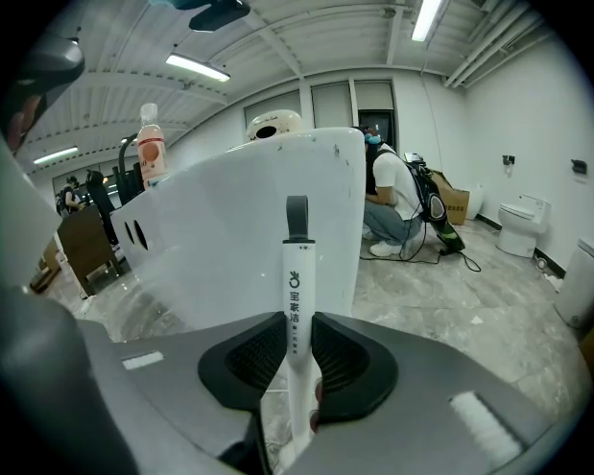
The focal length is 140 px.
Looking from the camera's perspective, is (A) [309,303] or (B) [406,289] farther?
(B) [406,289]

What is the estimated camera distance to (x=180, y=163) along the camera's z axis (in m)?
3.97

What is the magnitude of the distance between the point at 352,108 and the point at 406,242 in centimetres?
277.7

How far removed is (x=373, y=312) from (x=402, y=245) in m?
0.58

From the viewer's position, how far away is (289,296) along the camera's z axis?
0.10 m

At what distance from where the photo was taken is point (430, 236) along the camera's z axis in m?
1.05

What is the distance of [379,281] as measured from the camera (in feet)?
2.25

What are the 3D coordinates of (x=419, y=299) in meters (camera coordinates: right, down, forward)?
(0.573, 0.292, 0.521)

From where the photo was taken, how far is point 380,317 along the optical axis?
19.56 inches

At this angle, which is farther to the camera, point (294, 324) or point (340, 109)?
point (340, 109)

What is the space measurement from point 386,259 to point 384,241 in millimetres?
128

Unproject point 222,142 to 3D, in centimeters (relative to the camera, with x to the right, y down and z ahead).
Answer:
(-200.7, -253.8, 322.8)

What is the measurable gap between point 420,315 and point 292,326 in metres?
0.69

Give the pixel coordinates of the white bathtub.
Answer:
(234, 231)

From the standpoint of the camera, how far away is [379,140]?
0.69m

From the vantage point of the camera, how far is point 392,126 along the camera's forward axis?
6.819ft

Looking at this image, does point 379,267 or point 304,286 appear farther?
point 379,267

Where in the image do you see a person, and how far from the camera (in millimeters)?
[392, 205], 812 millimeters

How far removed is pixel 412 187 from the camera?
26.99 inches
